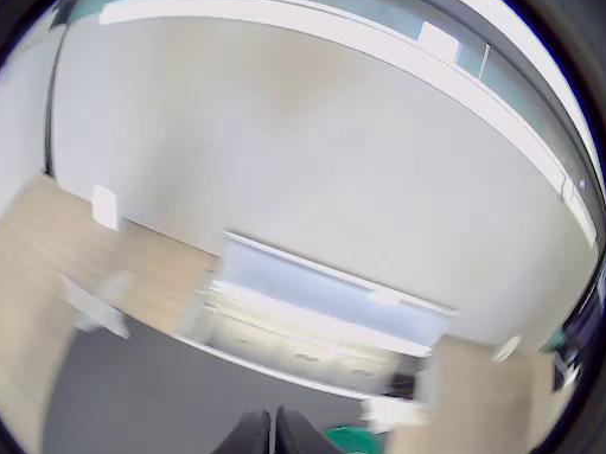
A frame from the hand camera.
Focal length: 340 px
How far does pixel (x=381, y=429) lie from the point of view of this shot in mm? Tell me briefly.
Around 303 mm.
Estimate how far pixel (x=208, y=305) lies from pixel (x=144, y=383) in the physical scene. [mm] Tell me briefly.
Roughly 138 mm in a straight line.
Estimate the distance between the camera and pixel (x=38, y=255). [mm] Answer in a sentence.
The camera is 328 mm from pixel (x=38, y=255).
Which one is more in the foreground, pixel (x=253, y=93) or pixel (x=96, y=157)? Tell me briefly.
Going with pixel (x=253, y=93).
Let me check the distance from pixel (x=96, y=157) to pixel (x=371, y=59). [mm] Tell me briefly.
Around 364 mm.
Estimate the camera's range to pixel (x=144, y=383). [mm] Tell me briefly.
Roughly 277 mm from the viewpoint.
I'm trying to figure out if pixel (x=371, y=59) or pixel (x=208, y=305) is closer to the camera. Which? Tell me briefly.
Pixel (x=371, y=59), I think.
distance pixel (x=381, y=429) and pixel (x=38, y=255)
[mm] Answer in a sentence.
It's about 522 mm.
